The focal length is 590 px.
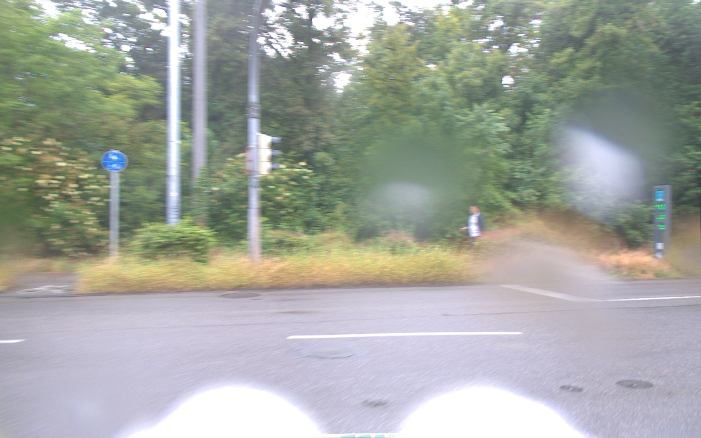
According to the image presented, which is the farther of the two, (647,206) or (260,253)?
(647,206)

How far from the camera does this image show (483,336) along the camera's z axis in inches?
292

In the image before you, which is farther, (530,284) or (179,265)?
(530,284)

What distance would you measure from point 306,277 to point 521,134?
61.4 feet

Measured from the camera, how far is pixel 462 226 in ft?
68.0

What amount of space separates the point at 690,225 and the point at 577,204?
699 cm

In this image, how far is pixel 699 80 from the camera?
100ft

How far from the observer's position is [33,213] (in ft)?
54.9

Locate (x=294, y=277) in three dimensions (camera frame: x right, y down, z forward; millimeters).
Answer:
(-1330, 1263, 12584)

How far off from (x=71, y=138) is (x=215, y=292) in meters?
9.77

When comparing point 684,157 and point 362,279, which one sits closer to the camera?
point 362,279

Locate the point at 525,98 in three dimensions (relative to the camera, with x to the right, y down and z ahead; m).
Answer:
(8.04, -5.31, 27.94)

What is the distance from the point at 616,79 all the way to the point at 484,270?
39.4 feet

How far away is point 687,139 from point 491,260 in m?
13.8

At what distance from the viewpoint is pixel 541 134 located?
23.7 meters

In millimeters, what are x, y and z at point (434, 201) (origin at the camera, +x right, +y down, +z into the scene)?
(2528, -441, 19020)

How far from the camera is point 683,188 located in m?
23.4

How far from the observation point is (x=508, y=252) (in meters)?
15.4

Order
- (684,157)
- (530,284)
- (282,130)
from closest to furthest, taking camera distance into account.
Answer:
(530,284) < (684,157) < (282,130)

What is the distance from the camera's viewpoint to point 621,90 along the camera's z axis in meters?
21.8

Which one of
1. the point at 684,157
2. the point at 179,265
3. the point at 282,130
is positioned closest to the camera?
the point at 179,265

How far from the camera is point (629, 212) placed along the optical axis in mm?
21773

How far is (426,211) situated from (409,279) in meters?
6.93
